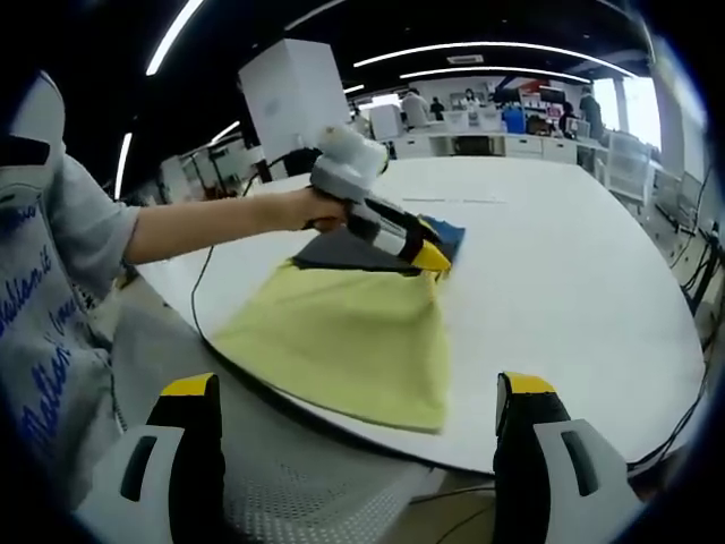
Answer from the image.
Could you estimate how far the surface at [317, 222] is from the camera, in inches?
Around 10.4 in
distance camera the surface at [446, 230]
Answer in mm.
Around 448 mm
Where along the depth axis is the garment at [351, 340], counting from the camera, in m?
Around 0.293 m
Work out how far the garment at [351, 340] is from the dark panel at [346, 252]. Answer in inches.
Around 8.5 in
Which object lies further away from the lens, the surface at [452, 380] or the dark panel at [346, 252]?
The dark panel at [346, 252]
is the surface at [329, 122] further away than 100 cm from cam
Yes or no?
Yes
